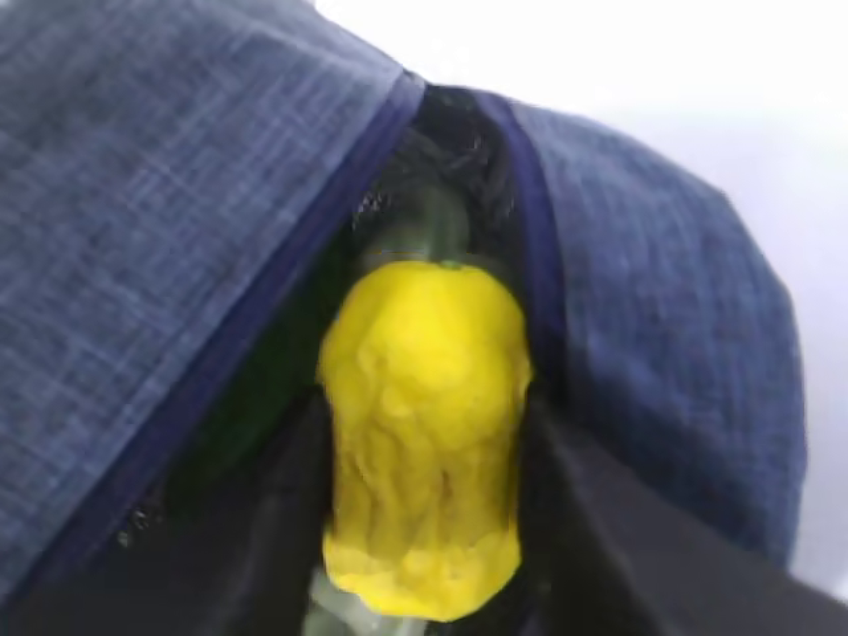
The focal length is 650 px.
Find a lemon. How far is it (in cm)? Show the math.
Location: (424, 437)
Endpoints: (334, 440), (517, 440)
Apparent size = 517 - 334 = 183 px
Real size ≈ 2.8 cm
Distance from the camera = focal length * real size / apparent size = 650 * 2.8 / 183 = 9.9 cm
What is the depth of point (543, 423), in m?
0.101
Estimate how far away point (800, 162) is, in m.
0.185
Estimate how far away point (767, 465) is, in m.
0.100
